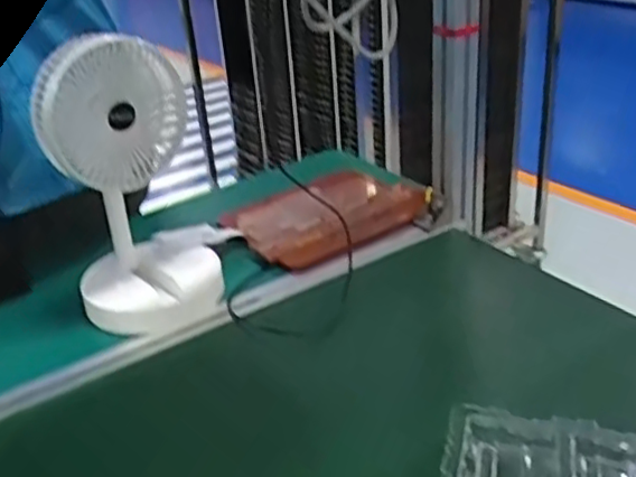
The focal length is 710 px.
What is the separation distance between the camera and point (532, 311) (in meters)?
0.90

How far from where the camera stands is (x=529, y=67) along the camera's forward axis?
4.904ft

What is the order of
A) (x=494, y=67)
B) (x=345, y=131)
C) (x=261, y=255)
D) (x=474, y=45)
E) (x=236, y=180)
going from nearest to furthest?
(x=474, y=45)
(x=261, y=255)
(x=494, y=67)
(x=345, y=131)
(x=236, y=180)

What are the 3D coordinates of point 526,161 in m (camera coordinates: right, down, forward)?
(0.529, -0.194, 1.794)

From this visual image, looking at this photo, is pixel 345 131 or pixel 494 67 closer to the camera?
pixel 494 67

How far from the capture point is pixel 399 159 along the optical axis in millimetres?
1600

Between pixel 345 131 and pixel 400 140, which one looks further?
pixel 345 131

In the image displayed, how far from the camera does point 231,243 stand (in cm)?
93.1

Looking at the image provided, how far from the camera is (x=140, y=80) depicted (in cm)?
78.2

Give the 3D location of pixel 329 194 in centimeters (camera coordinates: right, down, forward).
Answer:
(1.8, -6.9, 110.8)

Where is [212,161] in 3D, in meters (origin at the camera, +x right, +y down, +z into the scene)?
(-0.359, -0.260, 2.425)

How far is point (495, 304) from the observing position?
925 millimetres

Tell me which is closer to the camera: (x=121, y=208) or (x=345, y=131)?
(x=121, y=208)

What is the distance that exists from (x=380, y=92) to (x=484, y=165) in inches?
17.56

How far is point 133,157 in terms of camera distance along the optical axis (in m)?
0.80

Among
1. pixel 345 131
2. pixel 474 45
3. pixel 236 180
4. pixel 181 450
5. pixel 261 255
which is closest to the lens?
pixel 181 450

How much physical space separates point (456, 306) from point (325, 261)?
21.1 centimetres

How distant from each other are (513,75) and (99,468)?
47.08 inches

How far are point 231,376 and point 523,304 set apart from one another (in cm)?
39.6

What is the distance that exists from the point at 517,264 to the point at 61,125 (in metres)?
0.56

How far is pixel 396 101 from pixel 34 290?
82.6 centimetres

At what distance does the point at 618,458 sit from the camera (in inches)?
23.12

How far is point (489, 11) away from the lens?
1.40 meters
